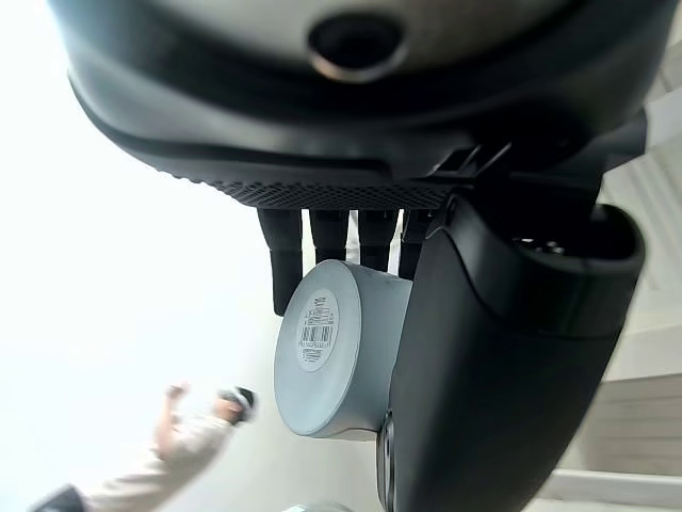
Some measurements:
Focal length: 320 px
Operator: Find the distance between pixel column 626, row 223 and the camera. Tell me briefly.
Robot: It's roughly 2.3 inches from the lens.
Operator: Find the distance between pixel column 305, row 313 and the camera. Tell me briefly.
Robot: It's roughly 4.7 inches from the lens.
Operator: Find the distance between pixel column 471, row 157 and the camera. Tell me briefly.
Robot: It's roughly 2.4 inches from the lens.
